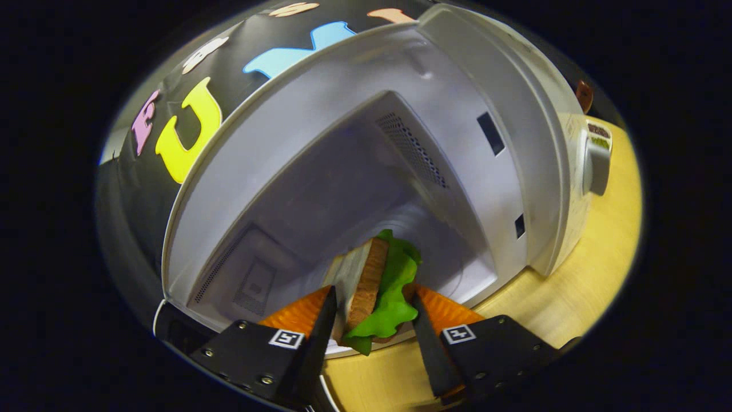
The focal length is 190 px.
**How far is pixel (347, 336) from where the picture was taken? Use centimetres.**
~8.9 cm

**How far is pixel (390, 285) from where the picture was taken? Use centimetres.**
~11.0 cm

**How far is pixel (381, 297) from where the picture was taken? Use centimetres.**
~10.6 cm

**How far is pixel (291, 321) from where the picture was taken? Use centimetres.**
~7.7 cm

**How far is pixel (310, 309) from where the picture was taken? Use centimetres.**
~9.3 cm

